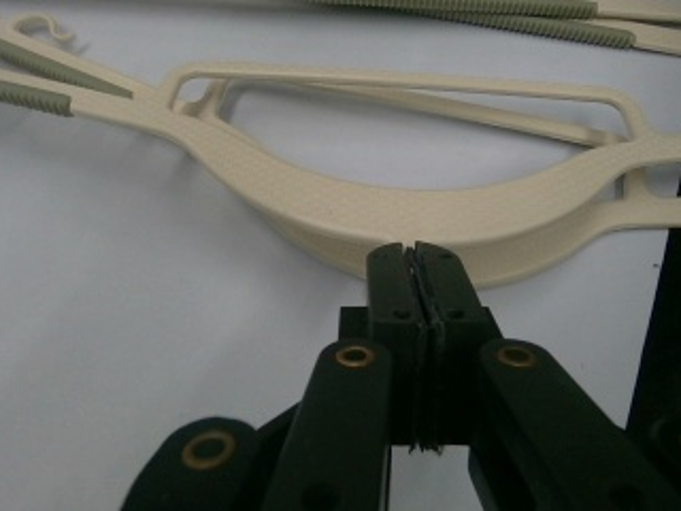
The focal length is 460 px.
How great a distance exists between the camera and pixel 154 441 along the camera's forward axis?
0.133m

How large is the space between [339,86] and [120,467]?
0.142 m

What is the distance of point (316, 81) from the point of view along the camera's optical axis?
6.55 inches

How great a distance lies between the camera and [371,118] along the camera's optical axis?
170 millimetres

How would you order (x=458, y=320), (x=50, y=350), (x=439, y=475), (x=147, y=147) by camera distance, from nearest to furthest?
1. (x=458, y=320)
2. (x=439, y=475)
3. (x=50, y=350)
4. (x=147, y=147)

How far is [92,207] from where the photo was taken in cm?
16.2

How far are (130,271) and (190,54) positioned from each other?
3.59 inches

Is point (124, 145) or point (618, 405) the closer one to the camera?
point (618, 405)

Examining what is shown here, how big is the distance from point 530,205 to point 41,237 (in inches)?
6.06

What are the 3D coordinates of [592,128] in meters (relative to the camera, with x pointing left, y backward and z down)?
(-0.090, -0.160, -0.045)

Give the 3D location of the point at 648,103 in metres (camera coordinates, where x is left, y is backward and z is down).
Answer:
(-0.116, -0.167, -0.057)

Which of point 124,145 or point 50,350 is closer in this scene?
point 50,350

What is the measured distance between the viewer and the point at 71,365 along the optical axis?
142 millimetres

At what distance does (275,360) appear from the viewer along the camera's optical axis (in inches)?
5.50

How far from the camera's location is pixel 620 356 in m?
0.135

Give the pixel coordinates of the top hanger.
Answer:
[379,218]

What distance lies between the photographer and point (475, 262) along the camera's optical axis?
131mm

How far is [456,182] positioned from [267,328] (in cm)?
8.0
